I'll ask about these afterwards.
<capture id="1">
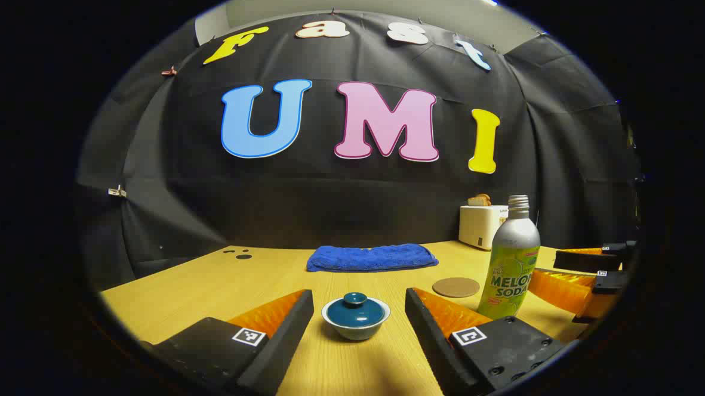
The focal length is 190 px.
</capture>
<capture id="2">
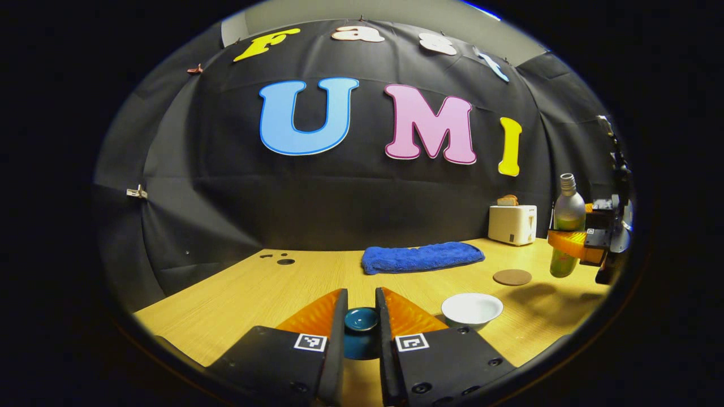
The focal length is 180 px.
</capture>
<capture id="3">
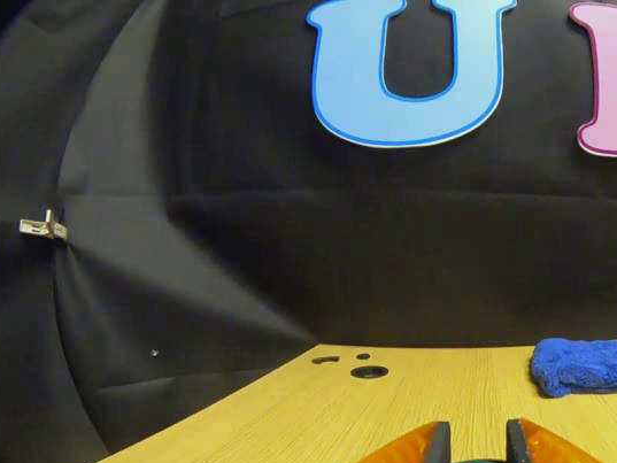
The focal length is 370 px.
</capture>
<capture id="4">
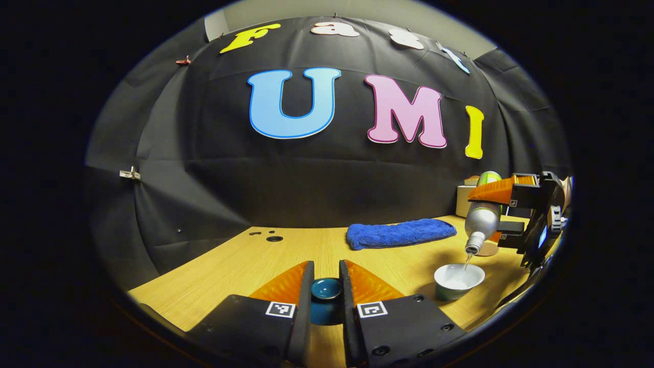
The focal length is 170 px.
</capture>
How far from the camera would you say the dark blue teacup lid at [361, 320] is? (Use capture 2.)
Looks like 4.0 in.
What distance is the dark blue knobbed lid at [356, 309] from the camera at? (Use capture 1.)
Approximately 6.8 in.
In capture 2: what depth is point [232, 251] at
Estimated at 20.4 in.
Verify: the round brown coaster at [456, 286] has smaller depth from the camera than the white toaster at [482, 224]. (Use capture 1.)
yes
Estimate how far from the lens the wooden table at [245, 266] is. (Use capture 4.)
Close to 11.1 in.
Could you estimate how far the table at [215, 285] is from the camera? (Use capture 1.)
Maybe 11.4 in.
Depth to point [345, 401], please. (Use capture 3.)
15.5 in, roughly.
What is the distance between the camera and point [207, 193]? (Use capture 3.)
Its depth is about 25.0 in.
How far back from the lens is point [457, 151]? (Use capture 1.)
24.9 in from the camera.
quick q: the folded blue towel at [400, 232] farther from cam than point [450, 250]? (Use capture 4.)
yes
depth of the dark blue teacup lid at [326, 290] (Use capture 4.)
Estimated at 4.0 in.
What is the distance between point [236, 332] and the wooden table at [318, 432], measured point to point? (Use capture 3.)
The distance is about 13.7 in.
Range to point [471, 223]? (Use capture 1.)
Roughly 23.8 in.
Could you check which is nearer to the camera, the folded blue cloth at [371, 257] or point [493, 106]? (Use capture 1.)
It's the folded blue cloth at [371, 257].
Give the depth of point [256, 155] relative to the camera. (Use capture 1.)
Maybe 21.6 in.
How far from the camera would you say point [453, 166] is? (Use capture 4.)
Looks like 22.6 in.
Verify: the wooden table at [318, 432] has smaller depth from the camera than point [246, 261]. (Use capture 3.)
yes
